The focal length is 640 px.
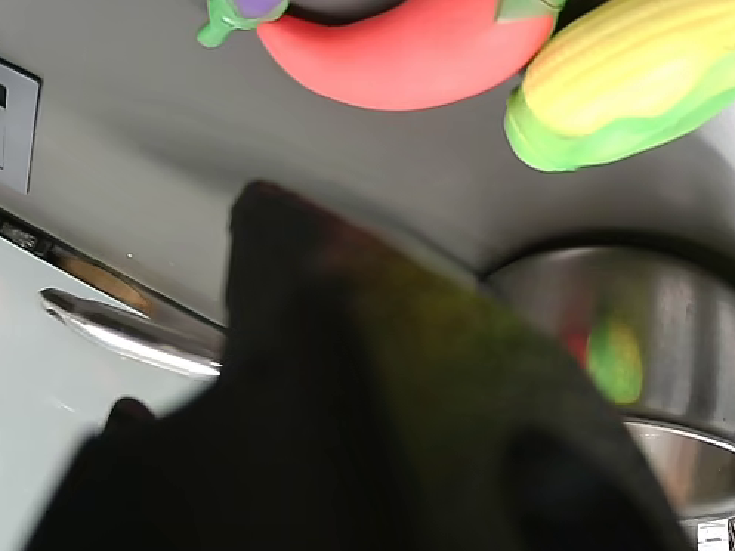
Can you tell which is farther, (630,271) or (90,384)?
(90,384)

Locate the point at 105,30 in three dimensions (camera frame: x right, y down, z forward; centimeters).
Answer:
(-12.2, -12.0, 26.6)

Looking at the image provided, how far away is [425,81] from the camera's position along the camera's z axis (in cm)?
20.8

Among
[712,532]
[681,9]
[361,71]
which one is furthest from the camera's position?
[712,532]

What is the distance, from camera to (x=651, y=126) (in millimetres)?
176

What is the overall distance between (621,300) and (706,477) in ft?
0.575

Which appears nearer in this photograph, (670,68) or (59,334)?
(670,68)

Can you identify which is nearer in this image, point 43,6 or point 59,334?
point 43,6

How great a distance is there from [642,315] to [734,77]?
0.437 feet

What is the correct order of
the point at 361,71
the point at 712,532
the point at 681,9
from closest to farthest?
1. the point at 681,9
2. the point at 361,71
3. the point at 712,532

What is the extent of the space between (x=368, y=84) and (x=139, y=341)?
0.169 meters

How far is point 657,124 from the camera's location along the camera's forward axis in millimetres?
175

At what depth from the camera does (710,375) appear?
243 millimetres

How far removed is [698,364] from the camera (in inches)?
9.67

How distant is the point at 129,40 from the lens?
0.887ft

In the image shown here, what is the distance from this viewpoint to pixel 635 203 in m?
0.273

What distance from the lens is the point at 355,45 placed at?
21.6 centimetres

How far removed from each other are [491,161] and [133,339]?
0.190m

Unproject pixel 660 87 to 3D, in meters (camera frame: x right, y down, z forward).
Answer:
(0.087, -0.056, 0.163)

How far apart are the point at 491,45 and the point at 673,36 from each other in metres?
0.059

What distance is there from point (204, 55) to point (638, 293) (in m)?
0.224

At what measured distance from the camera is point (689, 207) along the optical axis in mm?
261

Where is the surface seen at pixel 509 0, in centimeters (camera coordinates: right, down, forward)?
(4.4, -8.3, 17.3)
